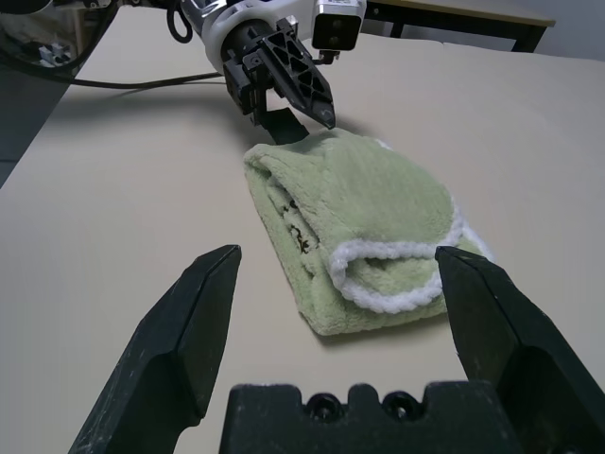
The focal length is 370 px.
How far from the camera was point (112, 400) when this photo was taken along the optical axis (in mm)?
66

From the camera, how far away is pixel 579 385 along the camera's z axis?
6.7 cm

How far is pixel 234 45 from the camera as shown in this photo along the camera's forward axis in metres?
0.30

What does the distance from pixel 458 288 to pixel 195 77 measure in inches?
15.34

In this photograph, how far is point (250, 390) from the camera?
65mm

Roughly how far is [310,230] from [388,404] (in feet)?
0.55

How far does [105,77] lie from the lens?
1.260 feet

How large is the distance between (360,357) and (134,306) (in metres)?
0.12

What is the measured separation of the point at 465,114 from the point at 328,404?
0.48 metres

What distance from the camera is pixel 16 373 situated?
6.50 inches

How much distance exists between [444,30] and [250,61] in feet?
4.06

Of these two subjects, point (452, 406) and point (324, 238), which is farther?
point (324, 238)

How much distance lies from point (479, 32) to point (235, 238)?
127.4cm

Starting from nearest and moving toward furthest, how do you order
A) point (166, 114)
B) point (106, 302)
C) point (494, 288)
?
point (494, 288) → point (106, 302) → point (166, 114)

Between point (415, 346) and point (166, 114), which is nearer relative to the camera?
point (415, 346)

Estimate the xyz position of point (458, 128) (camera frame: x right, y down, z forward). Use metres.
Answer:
(0.188, -0.116, 0.427)

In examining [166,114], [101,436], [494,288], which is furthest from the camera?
[166,114]

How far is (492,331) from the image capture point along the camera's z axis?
0.285ft

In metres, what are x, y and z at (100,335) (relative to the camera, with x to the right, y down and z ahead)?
(-0.096, 0.053, 0.183)

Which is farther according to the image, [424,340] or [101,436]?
[424,340]

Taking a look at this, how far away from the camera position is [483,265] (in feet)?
0.33

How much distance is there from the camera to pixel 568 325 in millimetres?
238

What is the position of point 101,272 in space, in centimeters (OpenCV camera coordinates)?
(-11.0, 2.5, 21.0)
